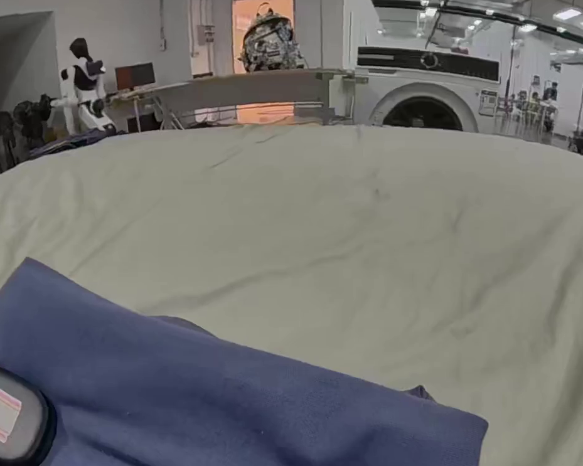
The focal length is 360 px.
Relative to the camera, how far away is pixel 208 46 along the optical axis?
604.1 centimetres

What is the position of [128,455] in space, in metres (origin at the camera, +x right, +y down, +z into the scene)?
(-0.104, 0.126, 0.173)

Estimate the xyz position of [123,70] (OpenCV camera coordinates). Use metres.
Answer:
(-2.545, -2.589, 4.877)

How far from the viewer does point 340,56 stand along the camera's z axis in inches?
229.96

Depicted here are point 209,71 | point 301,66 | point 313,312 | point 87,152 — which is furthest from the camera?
point 209,71

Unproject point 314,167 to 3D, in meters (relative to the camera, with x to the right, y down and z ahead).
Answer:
(0.029, -0.090, 0.486)

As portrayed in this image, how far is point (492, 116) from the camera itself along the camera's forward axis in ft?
4.246

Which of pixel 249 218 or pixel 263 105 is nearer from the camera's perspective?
pixel 249 218

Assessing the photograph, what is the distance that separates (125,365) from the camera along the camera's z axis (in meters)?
0.143

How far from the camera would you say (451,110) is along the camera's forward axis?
4.439ft

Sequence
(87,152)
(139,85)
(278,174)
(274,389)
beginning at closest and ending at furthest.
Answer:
(274,389), (278,174), (87,152), (139,85)

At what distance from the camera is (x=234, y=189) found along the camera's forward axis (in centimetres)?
42.3

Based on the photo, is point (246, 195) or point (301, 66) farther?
point (301, 66)

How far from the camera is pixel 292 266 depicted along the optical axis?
0.256 metres

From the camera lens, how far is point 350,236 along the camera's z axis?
292 mm

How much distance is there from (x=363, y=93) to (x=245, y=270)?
1357 millimetres

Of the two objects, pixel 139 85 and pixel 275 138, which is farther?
pixel 139 85

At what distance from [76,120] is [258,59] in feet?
14.538

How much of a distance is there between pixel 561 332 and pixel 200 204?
13.83 inches

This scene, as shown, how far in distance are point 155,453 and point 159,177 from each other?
1.380 ft

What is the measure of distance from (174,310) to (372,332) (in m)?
0.125

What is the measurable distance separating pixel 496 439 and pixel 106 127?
14.088 feet

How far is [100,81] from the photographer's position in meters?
3.526
